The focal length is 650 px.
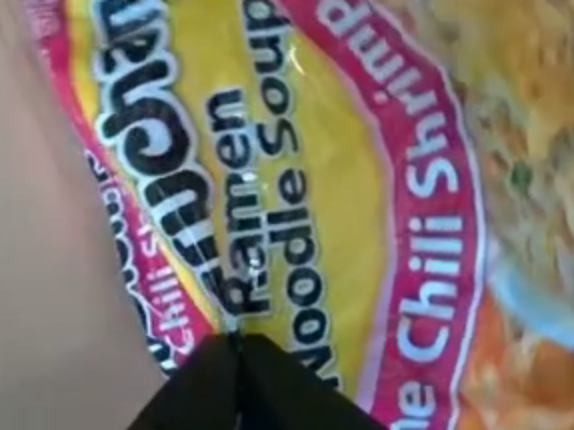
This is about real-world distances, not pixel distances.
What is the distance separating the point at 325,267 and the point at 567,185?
0.055 metres

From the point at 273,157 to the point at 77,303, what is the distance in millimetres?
44

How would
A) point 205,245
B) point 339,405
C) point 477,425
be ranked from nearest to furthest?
point 339,405 → point 205,245 → point 477,425

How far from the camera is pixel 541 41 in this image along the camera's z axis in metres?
0.136

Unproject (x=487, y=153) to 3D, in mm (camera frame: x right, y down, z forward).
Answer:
(36, -11, 127)

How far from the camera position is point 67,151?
117 millimetres

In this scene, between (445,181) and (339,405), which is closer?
(339,405)

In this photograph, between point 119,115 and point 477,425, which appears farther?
point 477,425

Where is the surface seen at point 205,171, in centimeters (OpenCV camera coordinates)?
(-1.4, -0.7, 10.7)

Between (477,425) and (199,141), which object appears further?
(477,425)

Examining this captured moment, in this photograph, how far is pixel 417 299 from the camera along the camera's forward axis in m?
0.119

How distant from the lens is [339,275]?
0.113 meters

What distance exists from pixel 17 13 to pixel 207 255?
0.193 ft

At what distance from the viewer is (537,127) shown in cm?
13.3

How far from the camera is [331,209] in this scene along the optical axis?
113mm

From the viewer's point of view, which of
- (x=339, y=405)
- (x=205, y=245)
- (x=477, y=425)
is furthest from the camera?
(x=477, y=425)

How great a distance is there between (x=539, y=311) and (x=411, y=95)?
0.162 ft

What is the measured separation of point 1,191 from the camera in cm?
10.9

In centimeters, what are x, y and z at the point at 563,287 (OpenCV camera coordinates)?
(5.3, 1.4, 13.5)

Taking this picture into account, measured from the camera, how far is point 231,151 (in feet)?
0.356

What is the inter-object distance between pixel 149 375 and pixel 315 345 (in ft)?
0.106

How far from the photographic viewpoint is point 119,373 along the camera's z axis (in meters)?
0.115

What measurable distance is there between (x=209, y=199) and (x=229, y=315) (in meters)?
0.019
